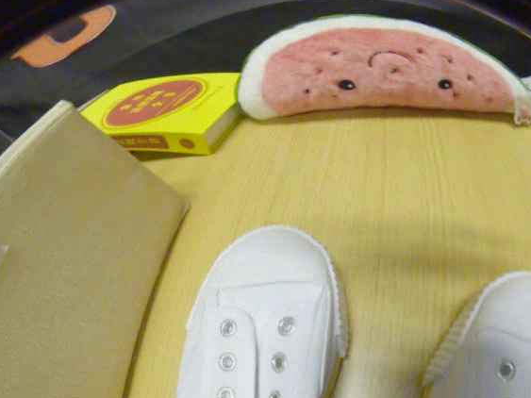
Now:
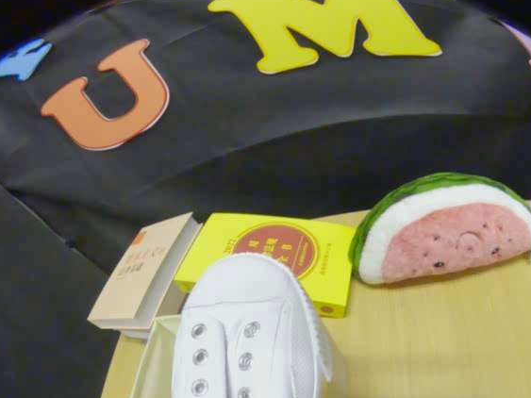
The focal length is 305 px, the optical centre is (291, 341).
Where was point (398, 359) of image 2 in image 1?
[252, 201]
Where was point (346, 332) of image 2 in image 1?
[211, 174]
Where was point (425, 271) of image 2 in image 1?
[324, 92]
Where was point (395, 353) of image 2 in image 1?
[252, 193]
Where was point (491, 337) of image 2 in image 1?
[423, 182]
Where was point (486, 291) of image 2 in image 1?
[431, 135]
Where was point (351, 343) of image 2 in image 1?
[203, 185]
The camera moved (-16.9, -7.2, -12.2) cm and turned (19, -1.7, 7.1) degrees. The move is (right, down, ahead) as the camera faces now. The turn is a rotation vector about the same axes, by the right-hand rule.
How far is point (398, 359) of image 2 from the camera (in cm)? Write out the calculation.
Same point in image 1: (252, 201)
Lens distortion: too large to triangulate
Depth ≈ 36.7 cm
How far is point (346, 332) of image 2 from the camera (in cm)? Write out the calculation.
Same point in image 1: (211, 174)
Lens distortion: too large to triangulate
Depth ≈ 41.5 cm
